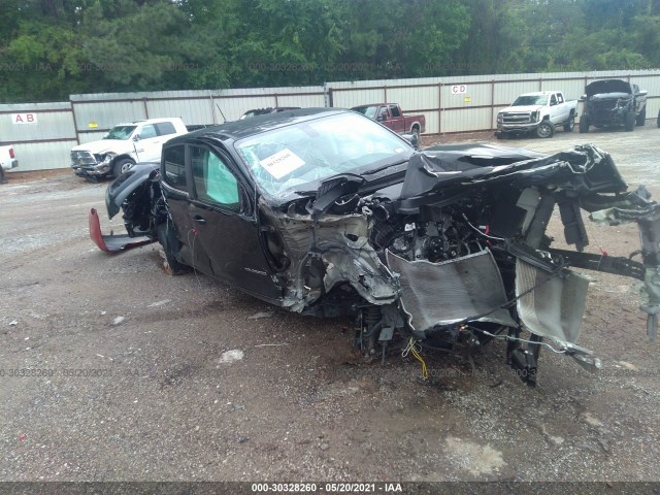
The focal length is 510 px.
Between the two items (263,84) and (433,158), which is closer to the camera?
(433,158)

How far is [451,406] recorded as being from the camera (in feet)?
11.4

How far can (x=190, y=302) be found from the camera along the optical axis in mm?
5750

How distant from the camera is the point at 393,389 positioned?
3.70m

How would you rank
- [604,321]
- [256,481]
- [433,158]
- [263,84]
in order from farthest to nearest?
[263,84]
[604,321]
[433,158]
[256,481]

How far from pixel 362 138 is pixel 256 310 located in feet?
6.84

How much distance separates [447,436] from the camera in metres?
3.19

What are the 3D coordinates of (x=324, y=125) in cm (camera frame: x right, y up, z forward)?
(-6, 126, 530)

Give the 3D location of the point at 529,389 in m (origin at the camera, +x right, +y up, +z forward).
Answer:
(1.39, -0.99, 3.58)

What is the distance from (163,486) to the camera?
117 inches

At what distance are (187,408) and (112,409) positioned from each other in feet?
1.91

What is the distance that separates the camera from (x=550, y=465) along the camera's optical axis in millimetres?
2879

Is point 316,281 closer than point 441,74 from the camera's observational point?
Yes

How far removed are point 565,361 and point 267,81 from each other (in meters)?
26.9

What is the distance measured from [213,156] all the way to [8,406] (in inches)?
105

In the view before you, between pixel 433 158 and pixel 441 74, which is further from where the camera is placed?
pixel 441 74

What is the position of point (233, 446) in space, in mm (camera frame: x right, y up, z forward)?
(-614, -1264, 3277)

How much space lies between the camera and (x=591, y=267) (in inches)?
136

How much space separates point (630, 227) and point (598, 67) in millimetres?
36291

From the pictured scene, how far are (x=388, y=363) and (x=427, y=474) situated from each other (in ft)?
3.96

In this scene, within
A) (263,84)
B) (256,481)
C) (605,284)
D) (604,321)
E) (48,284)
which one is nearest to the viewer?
(256,481)

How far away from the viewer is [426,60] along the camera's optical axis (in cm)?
3105

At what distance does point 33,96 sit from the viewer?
23.9m
